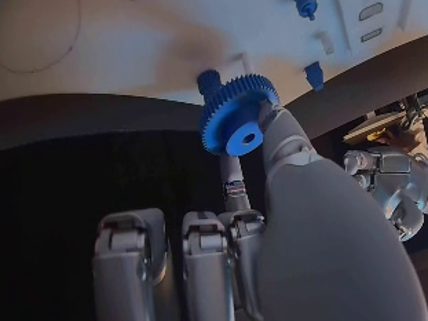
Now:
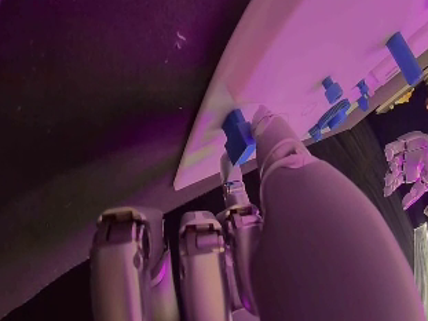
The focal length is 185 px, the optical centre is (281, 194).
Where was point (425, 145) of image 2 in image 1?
[409, 170]
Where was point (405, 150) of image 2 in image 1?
[376, 170]
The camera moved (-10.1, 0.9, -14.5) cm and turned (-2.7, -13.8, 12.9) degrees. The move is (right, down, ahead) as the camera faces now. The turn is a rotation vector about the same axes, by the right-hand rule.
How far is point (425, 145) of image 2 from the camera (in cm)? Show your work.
In image 1: (409, 170)
Lens distortion: too large to triangulate
Estimated depth ≈ 30.5 cm
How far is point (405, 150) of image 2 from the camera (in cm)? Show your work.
In image 1: (376, 170)
Lens distortion: too large to triangulate
Estimated depth ≈ 33.0 cm
